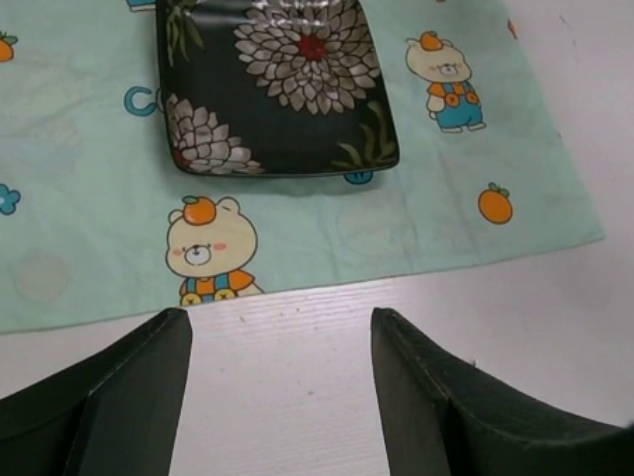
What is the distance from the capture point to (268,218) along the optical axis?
0.440 metres

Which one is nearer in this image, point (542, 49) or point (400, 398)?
point (400, 398)

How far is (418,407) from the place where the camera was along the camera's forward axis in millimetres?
92

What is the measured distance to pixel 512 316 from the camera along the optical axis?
1.528 feet

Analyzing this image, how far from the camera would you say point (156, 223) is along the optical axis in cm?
41.3

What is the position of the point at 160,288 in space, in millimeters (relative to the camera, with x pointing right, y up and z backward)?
(-114, -37, -395)

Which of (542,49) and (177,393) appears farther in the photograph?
(542,49)

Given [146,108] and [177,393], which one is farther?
[146,108]

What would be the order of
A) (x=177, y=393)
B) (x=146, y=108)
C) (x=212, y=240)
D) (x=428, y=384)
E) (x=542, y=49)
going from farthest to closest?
(x=542, y=49), (x=146, y=108), (x=212, y=240), (x=177, y=393), (x=428, y=384)

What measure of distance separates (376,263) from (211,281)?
0.443 feet

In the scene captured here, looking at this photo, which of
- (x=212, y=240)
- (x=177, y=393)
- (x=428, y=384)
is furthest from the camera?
(x=212, y=240)

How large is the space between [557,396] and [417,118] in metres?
0.271

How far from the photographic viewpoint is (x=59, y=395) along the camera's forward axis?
0.273ft

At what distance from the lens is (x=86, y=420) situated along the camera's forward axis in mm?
76

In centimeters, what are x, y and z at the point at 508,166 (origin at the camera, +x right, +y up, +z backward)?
(18.1, 6.8, -52.8)

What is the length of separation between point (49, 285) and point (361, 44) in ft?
1.117

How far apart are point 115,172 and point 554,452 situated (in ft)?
1.376

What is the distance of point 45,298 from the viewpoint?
0.371m

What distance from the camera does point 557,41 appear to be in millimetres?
622

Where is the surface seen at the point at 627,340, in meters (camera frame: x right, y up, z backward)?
(0.275, -0.091, -0.488)

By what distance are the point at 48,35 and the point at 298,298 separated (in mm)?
301

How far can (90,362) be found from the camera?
10.0 cm
